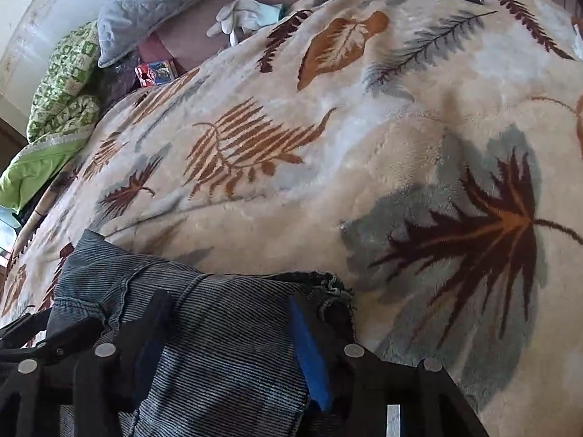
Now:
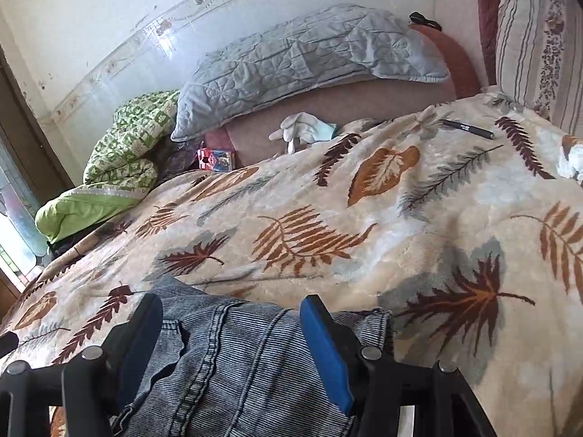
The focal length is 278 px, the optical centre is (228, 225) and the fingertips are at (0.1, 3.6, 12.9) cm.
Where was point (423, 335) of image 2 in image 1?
[420, 298]
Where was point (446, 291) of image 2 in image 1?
[455, 216]
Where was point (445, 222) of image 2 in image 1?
[438, 98]
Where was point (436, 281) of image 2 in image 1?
[436, 199]
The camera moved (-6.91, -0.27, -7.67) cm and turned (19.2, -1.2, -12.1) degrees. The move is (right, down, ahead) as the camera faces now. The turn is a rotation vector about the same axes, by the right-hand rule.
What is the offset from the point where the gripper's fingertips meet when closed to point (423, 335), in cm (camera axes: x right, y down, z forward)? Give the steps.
Same point in image 1: (420, 298)
Lens distortion: too large to triangulate
Estimated depth ≈ 15.1 cm
Right of the camera ≈ 14.0 cm
Down from the camera ≈ 7.9 cm
Offset = (right, down, depth) − fingertips = (14.0, 7.9, 15.1) − (0.1, 3.6, 12.9) = (13.9, 4.3, 2.2) cm
Would the fingertips close on that exact spot? no
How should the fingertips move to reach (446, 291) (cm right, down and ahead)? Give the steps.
Same point in image 1: (455, 216)
Lens distortion: too large to triangulate
Estimated depth ≈ 16.6 cm
Right of the camera ≈ 17.4 cm
Down from the camera ≈ 5.3 cm
Offset = (right, down, depth) − fingertips = (17.4, 5.3, 16.6) − (0.1, 3.6, 12.9) = (17.3, 1.7, 3.7) cm
Would the fingertips close on that exact spot? no
